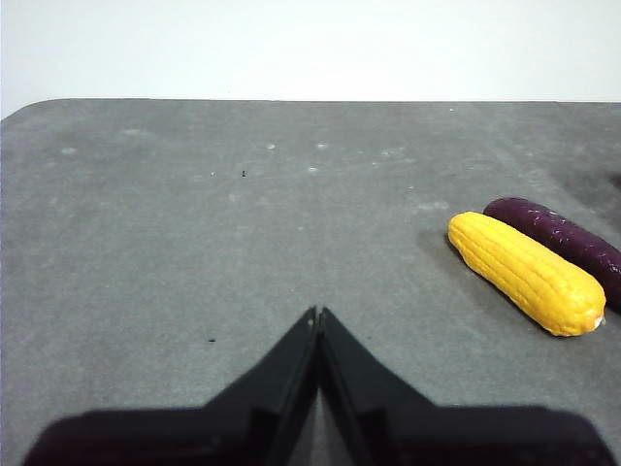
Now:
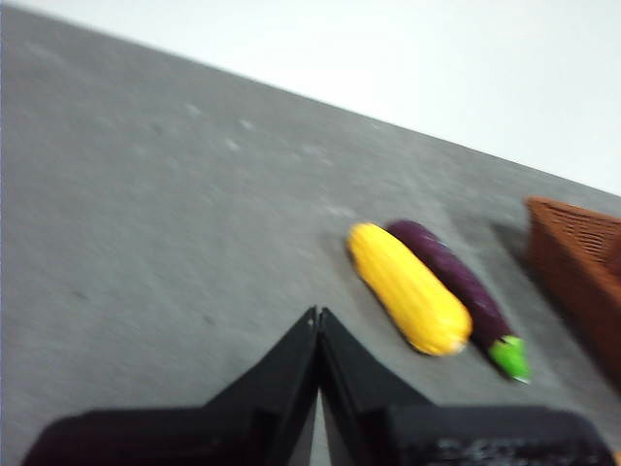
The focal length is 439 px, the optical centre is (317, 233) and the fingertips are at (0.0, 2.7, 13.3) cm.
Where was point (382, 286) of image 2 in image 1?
[496, 274]
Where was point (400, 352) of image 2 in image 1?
[532, 340]
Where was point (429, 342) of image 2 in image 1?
[562, 323]
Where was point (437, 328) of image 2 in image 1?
[567, 306]
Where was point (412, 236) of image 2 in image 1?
[516, 213]
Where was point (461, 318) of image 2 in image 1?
[592, 290]
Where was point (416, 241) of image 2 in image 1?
[522, 217]
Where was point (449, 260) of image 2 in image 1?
[565, 229]
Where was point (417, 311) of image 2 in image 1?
[540, 292]
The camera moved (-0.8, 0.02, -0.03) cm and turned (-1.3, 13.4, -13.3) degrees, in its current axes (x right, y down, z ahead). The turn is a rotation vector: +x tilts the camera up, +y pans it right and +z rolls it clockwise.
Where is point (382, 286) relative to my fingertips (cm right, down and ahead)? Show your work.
Match in image 1: (496, 274)
Lens distortion: small
Corrected for the turn = (496, 274) rotated by (1.3, -13.4, 13.3) degrees = (373, 288)
Parallax in x = 373 − 382 = -9 px, too small to triangulate
Estimated depth ≈ 33.9 cm
Right of the camera = (x − centre x) × depth / focal length = (382 − 317) × 33.9 / 439 = 5.0 cm
Down from the camera = (y − centre y) × depth / focal length = (286 − 233) × 33.9 / 439 = 4.1 cm
Offset = (right, down, depth) − fingertips = (5.0, 4.1, 33.9) − (0.0, 2.7, 13.3) = (5.0, 1.4, 20.6) cm
Is that point where the fingertips would close? no
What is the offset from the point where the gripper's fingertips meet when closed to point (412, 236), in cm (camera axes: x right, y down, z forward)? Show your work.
Match in image 1: (516, 213)
Lens distortion: small
Corrected for the turn = (516, 213) rotated by (1.3, -13.4, 13.3) degrees = (403, 237)
Parallax in x = 403 − 412 = -9 px, too small to triangulate
Estimated depth ≈ 38.4 cm
Right of the camera = (x − centre x) × depth / focal length = (412 − 317) × 38.4 / 439 = 8.3 cm
Down from the camera = (y − centre y) × depth / focal length = (236 − 233) × 38.4 / 439 = 0.3 cm
Offset = (right, down, depth) − fingertips = (8.3, 0.3, 38.4) − (0.0, 2.7, 13.3) = (8.3, -2.4, 25.1) cm
Is that point where the fingertips would close? no
